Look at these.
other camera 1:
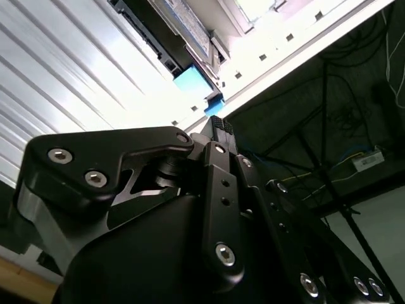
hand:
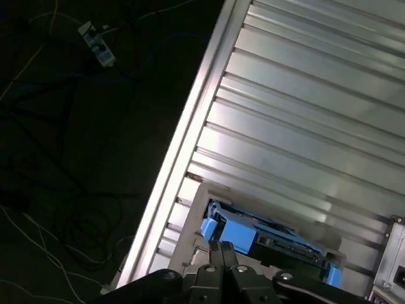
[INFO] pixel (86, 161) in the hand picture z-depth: 1.216 m.
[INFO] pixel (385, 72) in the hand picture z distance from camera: 0.374 m.
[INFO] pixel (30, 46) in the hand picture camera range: 1.236 m.
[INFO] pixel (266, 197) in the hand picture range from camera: 0.370 m.
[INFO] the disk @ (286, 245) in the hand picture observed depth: 0.215 m.
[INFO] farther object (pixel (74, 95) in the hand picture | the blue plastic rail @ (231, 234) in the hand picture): Pixel (74, 95) in the hand picture.
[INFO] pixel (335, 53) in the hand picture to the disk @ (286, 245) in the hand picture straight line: 0.308 m.
